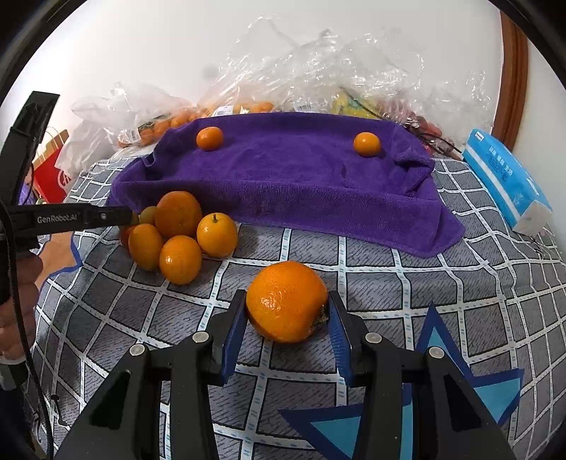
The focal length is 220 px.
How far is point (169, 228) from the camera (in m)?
0.15
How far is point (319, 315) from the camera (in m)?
0.10
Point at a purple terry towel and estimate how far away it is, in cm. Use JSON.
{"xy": [301, 170], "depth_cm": 23.0}
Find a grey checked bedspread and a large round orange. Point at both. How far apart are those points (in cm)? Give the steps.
Grey checked bedspread: pixel (389, 283), depth ≈ 13.0 cm
Large round orange: pixel (286, 301), depth ≈ 9.6 cm
Difference in the image plane ≈ 6.7 cm
Depth difference = 13.0 − 9.6 = 3.4 cm
Straight-line distance = √(difference in the image plane² + depth difference²) = √(6.7² + 3.4²) = 7.5 cm
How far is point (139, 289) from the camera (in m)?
0.14
